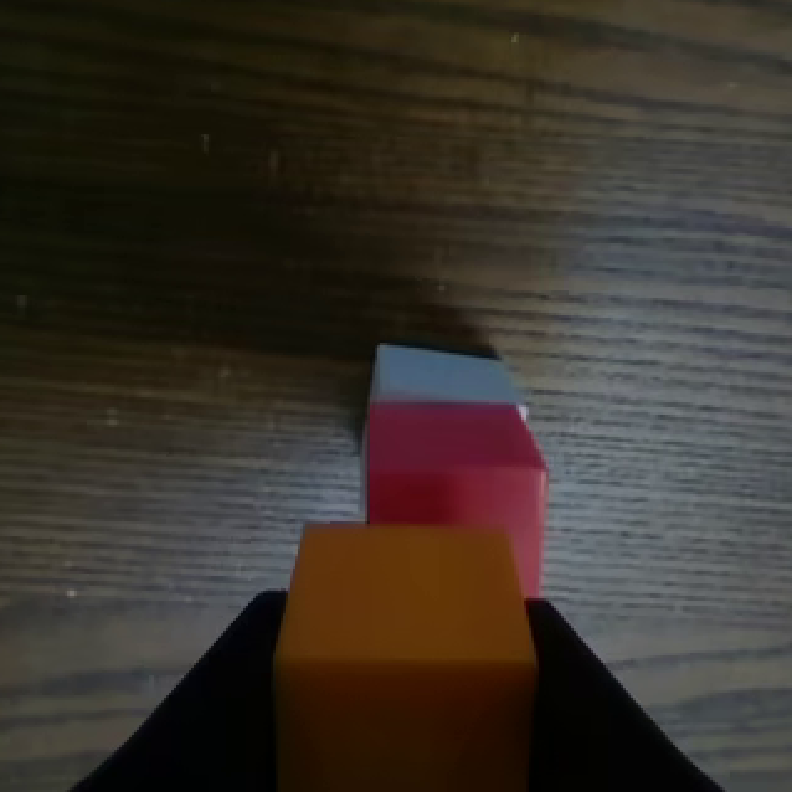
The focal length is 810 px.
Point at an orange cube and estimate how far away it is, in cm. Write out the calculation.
Position in the image: (405, 656)
Opposite edges: (276, 657), (535, 657)
Apparent size = 535 - 276 = 259 px
Physical size ≈ 2.6 cm
Distance from the camera = focal length × physical size / apparent size = 810 × 2.6 / 259 = 8.1 cm
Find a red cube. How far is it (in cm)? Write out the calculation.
Position in the image: (455, 470)
Opposite edges: (367, 497), (545, 502)
Apparent size = √((545 - 367)² + (502 - 497)²) = 178 px
Physical size ≈ 2.7 cm
Distance from the camera = focal length × physical size / apparent size = 810 × 2.7 / 178 = 12.3 cm
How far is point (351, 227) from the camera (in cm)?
15.5
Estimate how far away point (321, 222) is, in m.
0.155
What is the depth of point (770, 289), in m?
0.162
